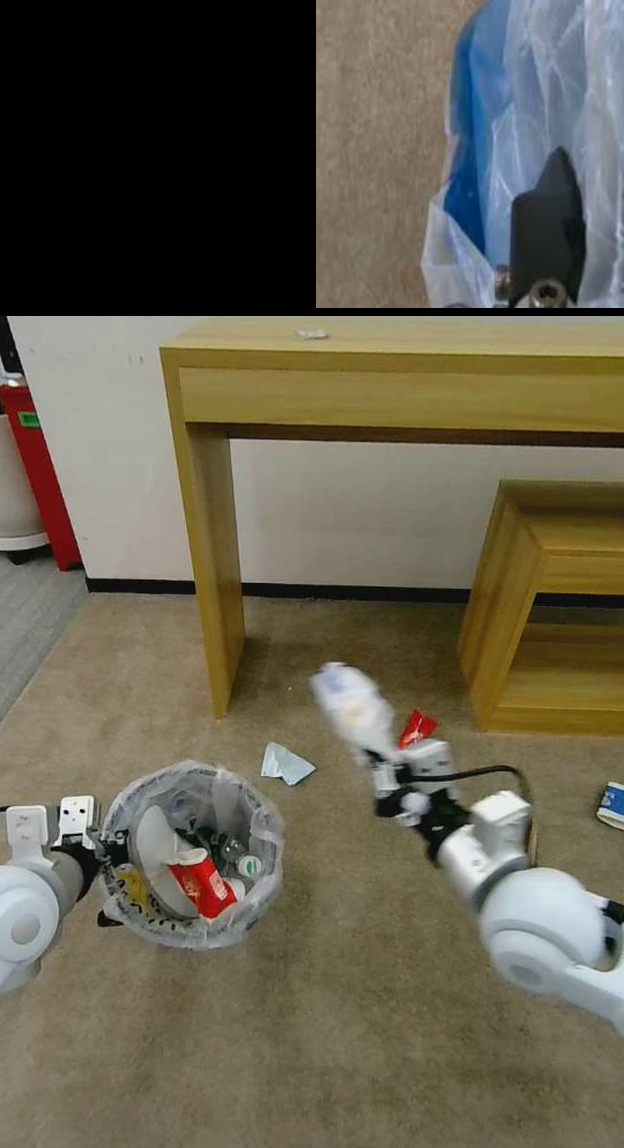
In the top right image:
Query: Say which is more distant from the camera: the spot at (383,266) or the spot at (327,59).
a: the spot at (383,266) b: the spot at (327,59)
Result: b
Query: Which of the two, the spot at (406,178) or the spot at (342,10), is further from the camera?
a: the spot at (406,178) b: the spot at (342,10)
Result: b
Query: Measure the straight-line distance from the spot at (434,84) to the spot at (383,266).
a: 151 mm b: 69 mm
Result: a
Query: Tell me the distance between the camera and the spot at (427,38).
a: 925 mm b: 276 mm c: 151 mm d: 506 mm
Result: d
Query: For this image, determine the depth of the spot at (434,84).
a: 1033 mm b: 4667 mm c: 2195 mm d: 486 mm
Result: d
